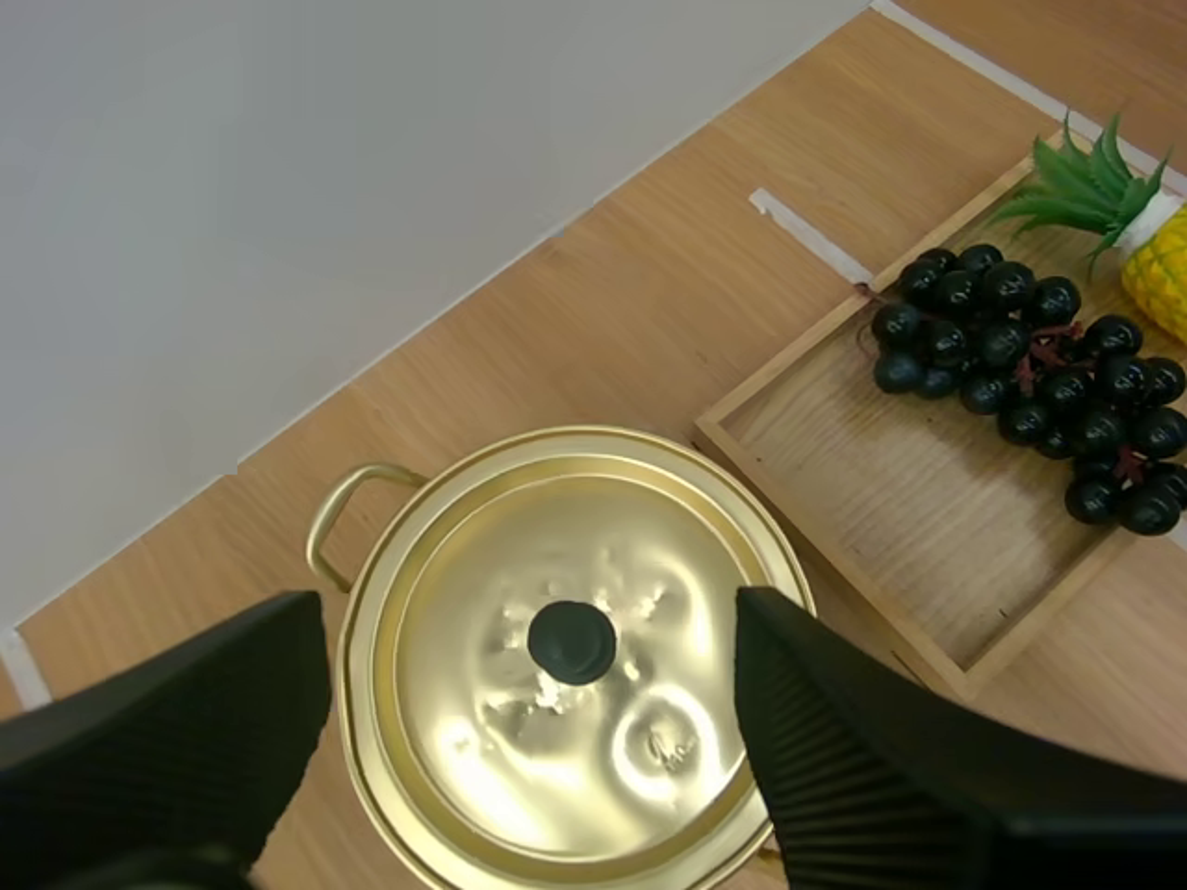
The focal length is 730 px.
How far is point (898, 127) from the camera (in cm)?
42.1
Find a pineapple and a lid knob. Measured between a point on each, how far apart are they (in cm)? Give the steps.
Pineapple: pixel (1085, 190), depth ~ 32.8 cm
Lid knob: pixel (570, 635), depth ~ 23.0 cm
Difference in the image plane ~ 29.1 cm
Depth difference = 32.8 - 23.0 = 9.8 cm
Total distance = sqrt(difference in the image plane**2 + depth difference**2) = sqrt(29.1**2 + 9.8**2) = 30.7 cm
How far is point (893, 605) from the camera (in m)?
0.297
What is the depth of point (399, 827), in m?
0.237
